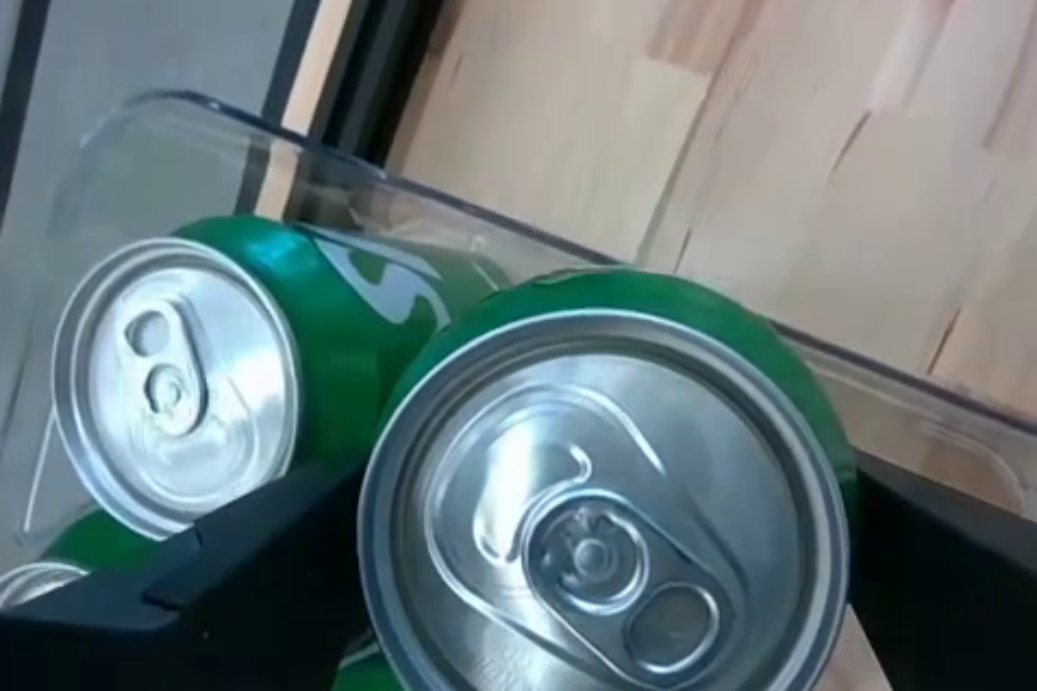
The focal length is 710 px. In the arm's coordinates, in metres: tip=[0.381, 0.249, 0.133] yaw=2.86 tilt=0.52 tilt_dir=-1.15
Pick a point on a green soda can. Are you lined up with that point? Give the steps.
Green soda can: at (598, 535)
Going straight down, the gripper lands at: (604, 481)
Gap right in the image ≈ 0.006 m
Gap up in the image ≈ -0.002 m
Image right, in the arm's axes = (cos(yaw), sin(yaw)) = (cos(2.86), sin(2.86)) = (-0.961, 0.278)
Image up, in the arm's axes = (-sin(yaw), cos(yaw)) = (-0.278, -0.961)
Move = gap right × image right + gap up × image up = 0.006 × (-0.961, 0.278) + (-0.002) × (-0.278, -0.961) = (-0.005, 0.004) m
Goal = tip + move = (0.381, 0.249) + (-0.005, 0.004) = (0.376, 0.253) m
Length of the move = √((-0.005)² + 0.004²) = 0.006 m
Lined up (within 0.02 m)? 0.006 < 0.02, so yes
